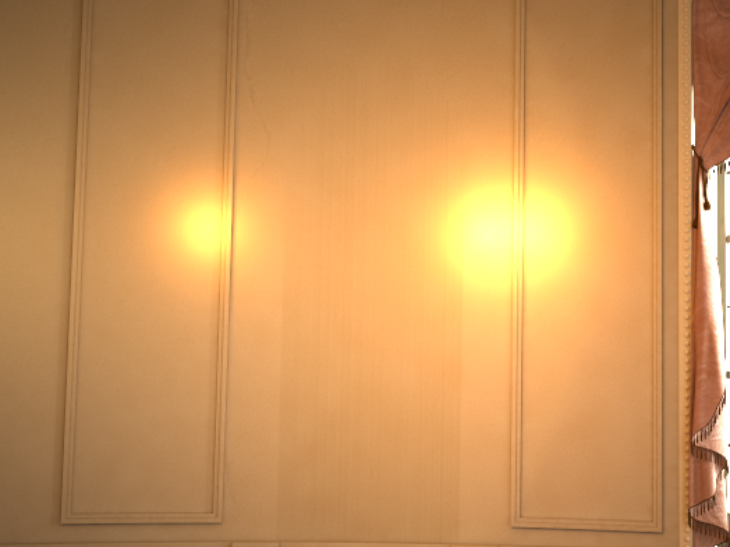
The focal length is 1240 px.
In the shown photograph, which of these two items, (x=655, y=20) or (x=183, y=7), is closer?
(x=655, y=20)

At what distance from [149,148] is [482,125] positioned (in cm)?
156

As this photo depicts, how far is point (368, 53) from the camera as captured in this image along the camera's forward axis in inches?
236

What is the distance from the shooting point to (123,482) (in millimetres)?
5668

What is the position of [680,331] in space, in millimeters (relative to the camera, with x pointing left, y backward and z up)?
(-1396, -5367, -258)

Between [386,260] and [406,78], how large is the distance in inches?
34.8

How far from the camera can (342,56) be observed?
19.7 ft

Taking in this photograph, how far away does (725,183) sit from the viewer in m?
5.58

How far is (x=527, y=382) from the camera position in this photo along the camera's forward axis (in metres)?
5.64

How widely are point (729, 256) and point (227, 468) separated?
2.51 meters

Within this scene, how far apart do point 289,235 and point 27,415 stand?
1.42 m

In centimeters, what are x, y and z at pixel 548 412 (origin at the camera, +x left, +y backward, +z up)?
(-84, -559, -64)

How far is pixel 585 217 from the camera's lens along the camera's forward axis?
5637 millimetres

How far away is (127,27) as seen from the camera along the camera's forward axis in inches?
234

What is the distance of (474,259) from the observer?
19.0 ft

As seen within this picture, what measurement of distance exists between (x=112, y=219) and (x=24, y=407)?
932 mm

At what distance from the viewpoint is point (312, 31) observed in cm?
603

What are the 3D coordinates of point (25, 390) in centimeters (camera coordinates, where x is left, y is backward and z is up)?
(149, -560, -52)

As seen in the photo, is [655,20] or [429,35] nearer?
[655,20]

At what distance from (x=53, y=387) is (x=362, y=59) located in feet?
6.88

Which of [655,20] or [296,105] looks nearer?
[655,20]
